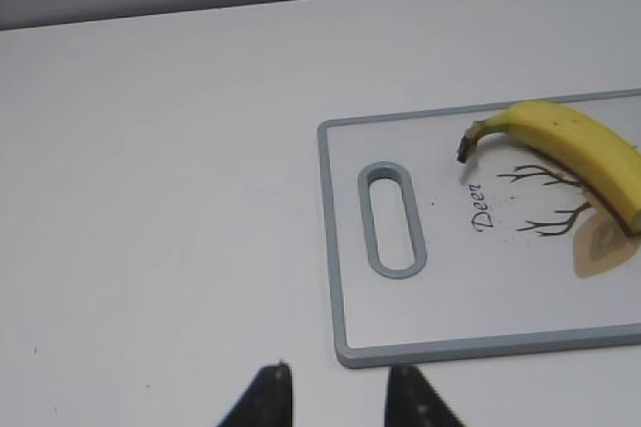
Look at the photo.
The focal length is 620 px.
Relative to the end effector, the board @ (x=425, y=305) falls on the right.
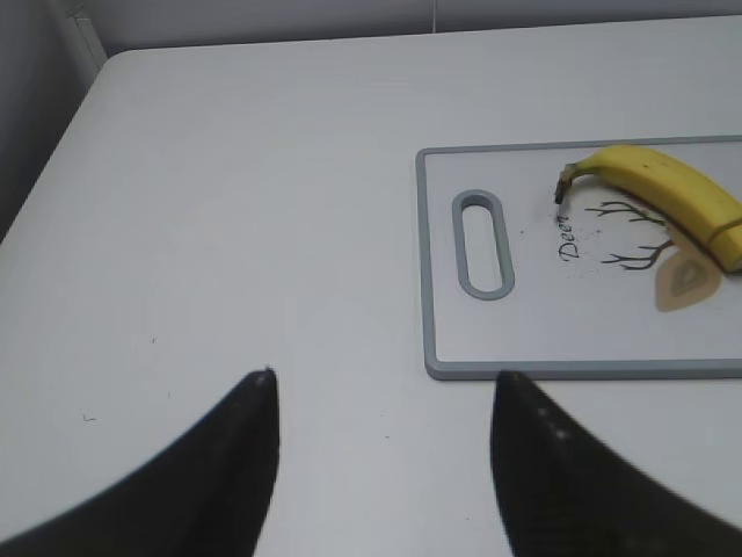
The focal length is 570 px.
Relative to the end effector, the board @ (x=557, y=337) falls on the right.
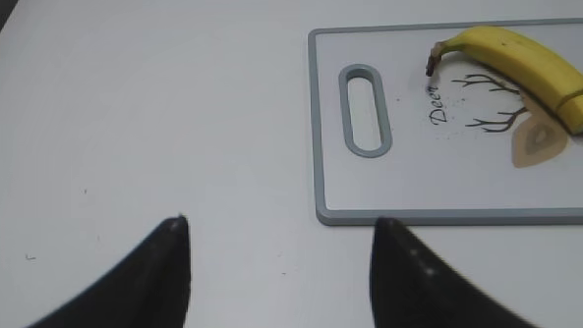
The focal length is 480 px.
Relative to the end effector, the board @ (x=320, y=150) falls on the right.
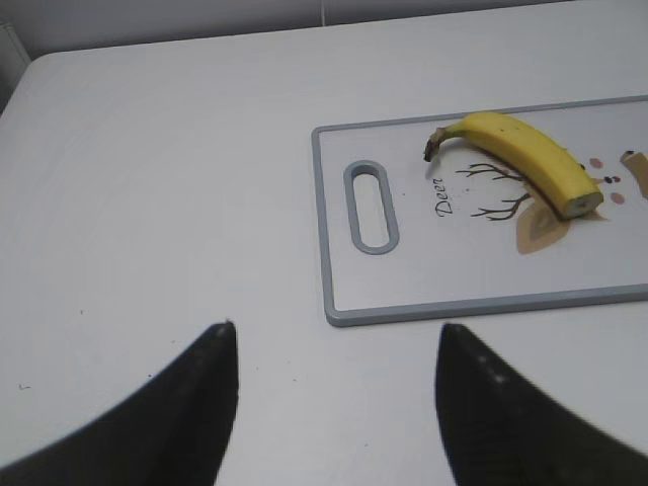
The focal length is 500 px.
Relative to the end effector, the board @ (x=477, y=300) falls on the right.
